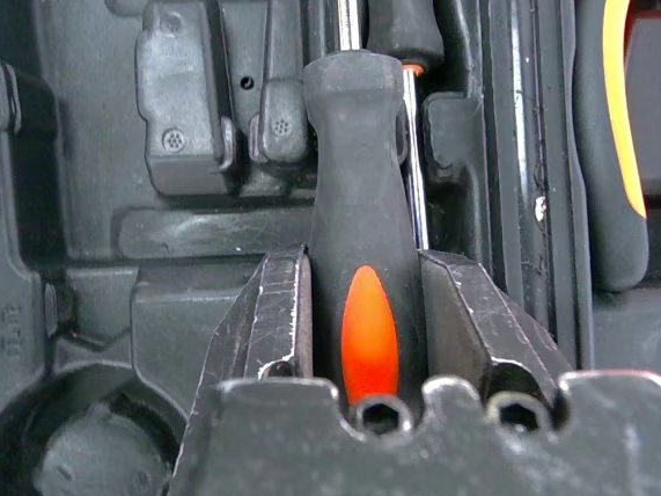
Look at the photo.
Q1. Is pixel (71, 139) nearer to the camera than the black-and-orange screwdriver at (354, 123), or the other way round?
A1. The black-and-orange screwdriver at (354, 123).

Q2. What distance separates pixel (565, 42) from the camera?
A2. 0.104 m.

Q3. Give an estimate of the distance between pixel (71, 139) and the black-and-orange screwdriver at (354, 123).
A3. 0.089 m.

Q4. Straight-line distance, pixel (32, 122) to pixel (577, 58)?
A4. 0.137 m.

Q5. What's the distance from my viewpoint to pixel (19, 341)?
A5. 0.110 m.

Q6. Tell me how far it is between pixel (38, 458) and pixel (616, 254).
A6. 0.153 m.

